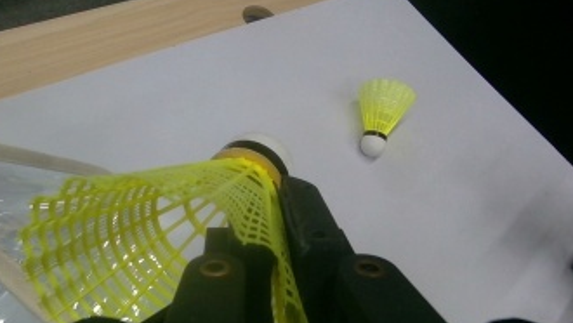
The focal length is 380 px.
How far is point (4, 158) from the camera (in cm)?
21.0
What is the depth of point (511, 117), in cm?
52.6
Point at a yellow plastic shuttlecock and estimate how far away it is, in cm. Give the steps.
Location: (388, 96)
Edge pixels: (359, 103), (395, 125)
Apparent size = √((395 − 359)² + (125 − 103)²) = 42 px
Actual size ≈ 4.7 cm
Depth = focal length × actual size ÷ apparent size = 380 × 4.7 ÷ 42 = 42.5 cm
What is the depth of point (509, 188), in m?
0.466
